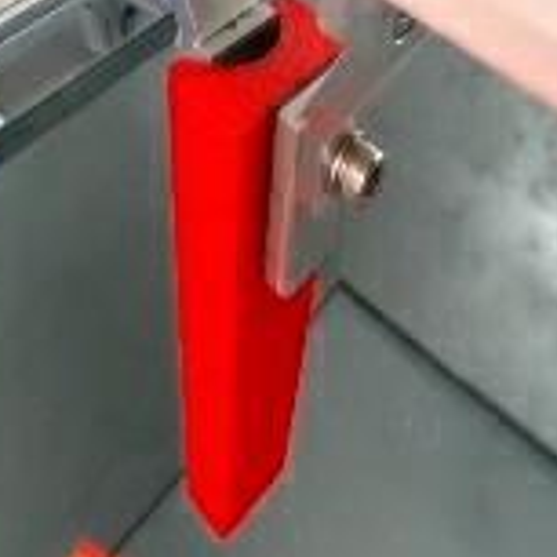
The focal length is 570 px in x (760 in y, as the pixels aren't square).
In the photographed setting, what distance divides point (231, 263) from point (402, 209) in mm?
402

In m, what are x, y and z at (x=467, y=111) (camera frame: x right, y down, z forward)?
(0.159, -0.105, 0.510)

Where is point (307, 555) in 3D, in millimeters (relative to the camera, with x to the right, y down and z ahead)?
(21, 151, 407)

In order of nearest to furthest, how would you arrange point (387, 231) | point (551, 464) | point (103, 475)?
point (103, 475), point (551, 464), point (387, 231)

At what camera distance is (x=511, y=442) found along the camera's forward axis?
472mm

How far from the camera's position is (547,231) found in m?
0.476

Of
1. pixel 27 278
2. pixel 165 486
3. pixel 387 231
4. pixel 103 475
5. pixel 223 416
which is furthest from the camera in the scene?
pixel 387 231

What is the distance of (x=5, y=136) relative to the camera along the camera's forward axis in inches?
16.49

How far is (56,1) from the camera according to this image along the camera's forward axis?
34.34 inches

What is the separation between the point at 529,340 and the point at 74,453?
357 millimetres

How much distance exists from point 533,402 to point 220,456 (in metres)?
0.354

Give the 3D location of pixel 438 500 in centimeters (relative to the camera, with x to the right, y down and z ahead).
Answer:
(12.2, 12.8, 43.9)

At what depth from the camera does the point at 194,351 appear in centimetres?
17.0

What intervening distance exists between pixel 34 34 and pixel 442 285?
0.681 meters

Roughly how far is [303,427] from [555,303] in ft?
0.690

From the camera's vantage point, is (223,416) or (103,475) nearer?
(223,416)

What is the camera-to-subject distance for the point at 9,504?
0.347 m

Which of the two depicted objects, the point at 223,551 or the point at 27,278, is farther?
the point at 223,551

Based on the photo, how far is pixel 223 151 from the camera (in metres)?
0.125

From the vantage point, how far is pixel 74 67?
95.2 cm

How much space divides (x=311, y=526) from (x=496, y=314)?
20.3cm

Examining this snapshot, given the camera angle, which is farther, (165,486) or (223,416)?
(165,486)

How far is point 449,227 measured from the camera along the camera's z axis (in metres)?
0.505
